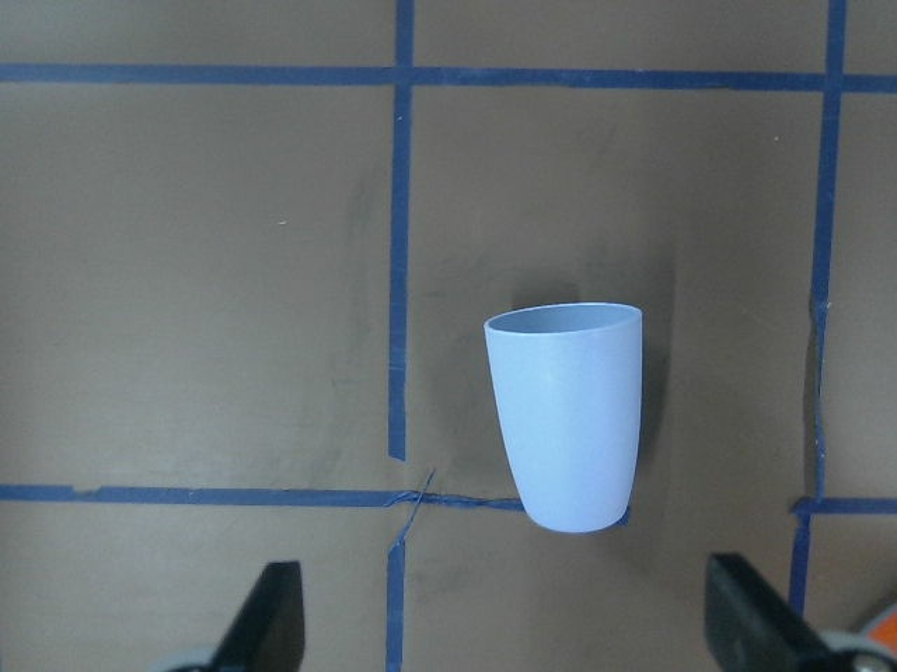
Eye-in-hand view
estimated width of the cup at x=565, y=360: 68 millimetres
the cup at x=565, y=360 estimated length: 121 millimetres
